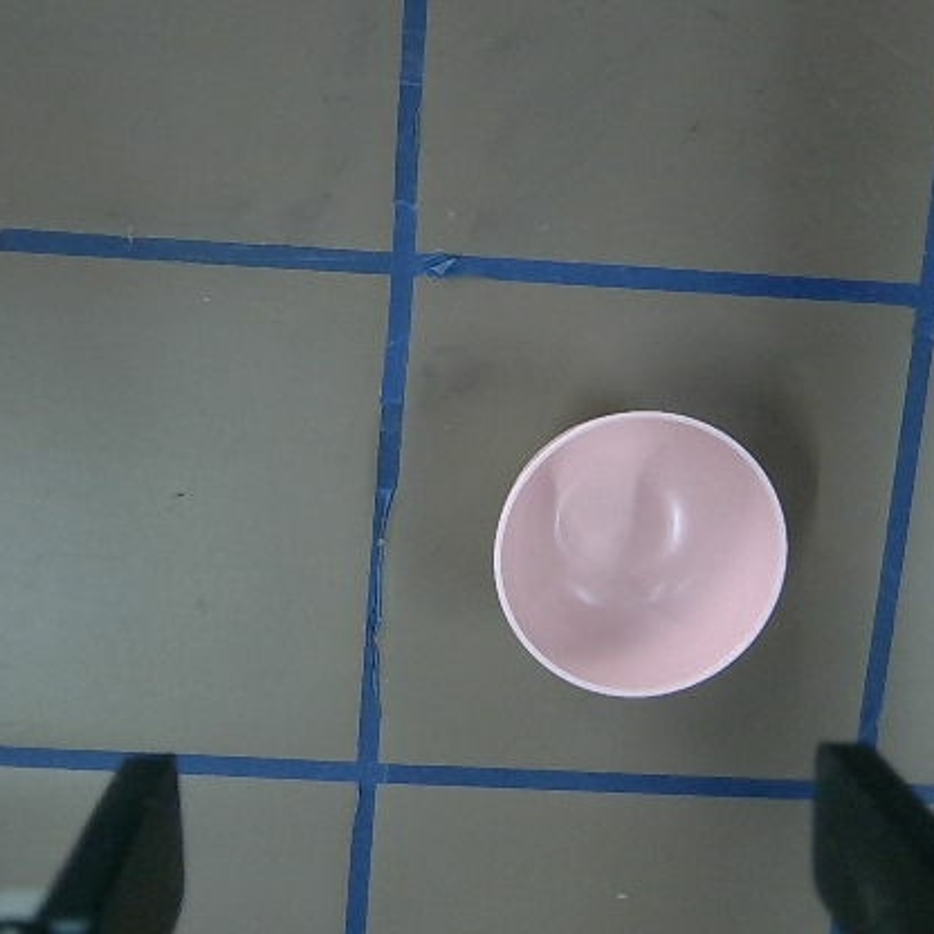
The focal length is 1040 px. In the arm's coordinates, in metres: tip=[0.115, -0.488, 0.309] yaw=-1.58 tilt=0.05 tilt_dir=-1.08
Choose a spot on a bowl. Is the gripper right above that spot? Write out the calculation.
Bowl: pixel (641, 551)
Where the gripper would land: (417, 472)
Gap right in the image: about 0.100 m
Gap up in the image: about -0.040 m
Image right, in the arm's axes = (cos(yaw), sin(yaw)) = (cos(-1.58), sin(-1.58)) = (-0.009, -1.000)
Image up, in the arm's axes = (-sin(yaw), cos(yaw)) = (1.000, -0.009)
Move = gap right * image right + gap up * image up = 0.100 * (-0.009, -1.000) + (-0.040) * (1.000, -0.009) = (-0.041, -0.100) m
Goal = tip + move = (0.115, -0.488) + (-0.041, -0.100) = (0.074, -0.588) m
Distance to move = sqrt((-0.041)^2 + (-0.100)^2) = 0.108 m
Lined up (within 0.02 m)? 0.108 >= 0.02, so no
